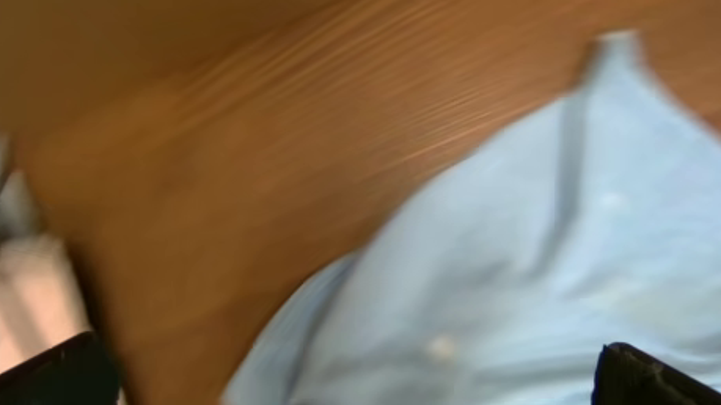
Could you work out the distance between the surface at (533, 58) and the surface at (230, 267)? -> 237 mm.
From the camera, how far is the surface at (280, 335)? -> 324 mm.
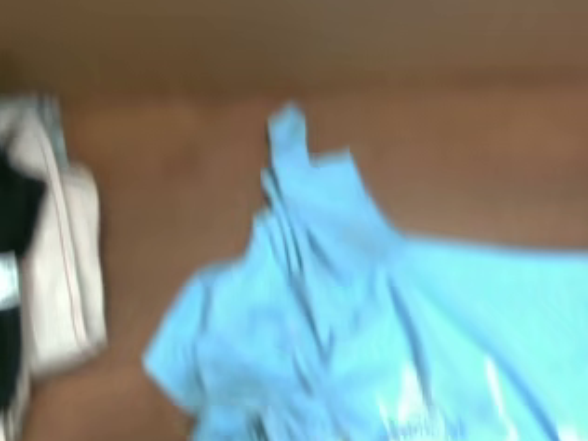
Could you work out the distance between the surface at (361, 300) and the surface at (105, 365)? -> 219 mm.
From the camera, how far is the surface at (99, 300)? -> 460 mm.
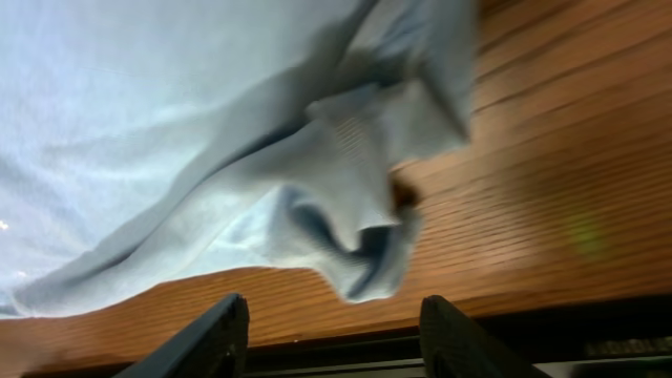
Could you work out the distance between the surface at (218, 237) and the surface at (68, 352)? -> 304 mm.
From the camera, how far is the surface at (264, 258)? -> 171 mm.
